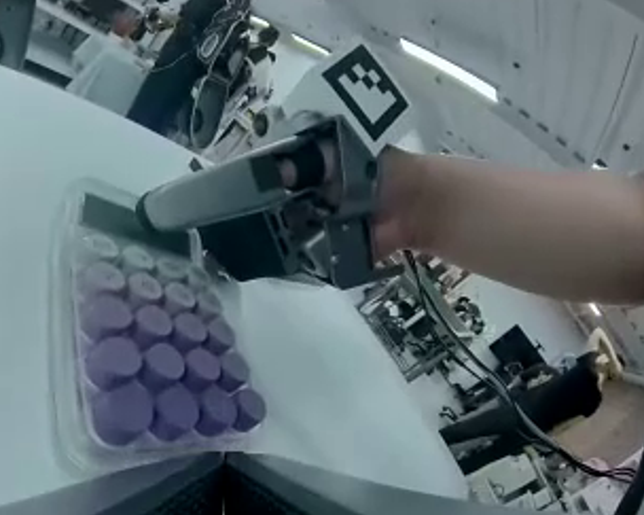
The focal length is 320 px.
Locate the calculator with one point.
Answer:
(157, 350)

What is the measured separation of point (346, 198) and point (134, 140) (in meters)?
0.274

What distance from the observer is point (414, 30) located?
3684mm

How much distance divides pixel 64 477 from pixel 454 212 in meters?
0.283

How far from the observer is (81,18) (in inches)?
78.29

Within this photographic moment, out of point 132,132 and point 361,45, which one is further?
point 132,132

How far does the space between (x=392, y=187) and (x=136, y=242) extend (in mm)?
173

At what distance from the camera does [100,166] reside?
225mm

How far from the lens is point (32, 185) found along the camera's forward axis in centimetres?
14.5

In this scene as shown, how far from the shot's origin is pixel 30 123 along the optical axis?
185mm

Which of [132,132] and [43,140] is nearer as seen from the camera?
[43,140]

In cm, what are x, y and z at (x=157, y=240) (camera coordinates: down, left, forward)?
(-1.2, 9.4, 16.8)

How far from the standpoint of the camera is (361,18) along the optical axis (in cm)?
422.1

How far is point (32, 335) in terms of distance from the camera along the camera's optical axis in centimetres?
9.3

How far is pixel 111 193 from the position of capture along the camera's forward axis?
0.211m

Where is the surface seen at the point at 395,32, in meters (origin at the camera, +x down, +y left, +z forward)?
(-2.978, -1.127, 4.050)

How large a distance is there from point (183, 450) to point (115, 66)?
7.425 feet

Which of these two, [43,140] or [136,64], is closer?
[43,140]
